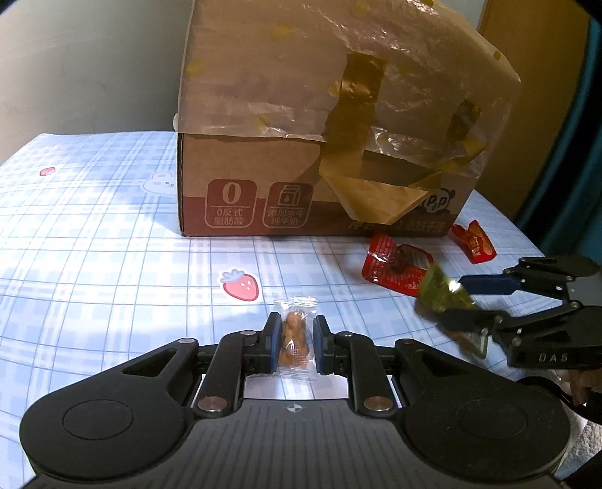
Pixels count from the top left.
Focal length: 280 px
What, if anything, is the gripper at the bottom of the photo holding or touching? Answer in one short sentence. It is holding a small clear packet with brown contents between its jaws.
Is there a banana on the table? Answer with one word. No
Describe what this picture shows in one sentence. A black gripper holds a small clear packet over a blue and white checked cloth, with a cardboard box behind it, and a second black gripper at the right near some small red and green packets.
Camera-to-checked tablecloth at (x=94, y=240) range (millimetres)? 188 mm.
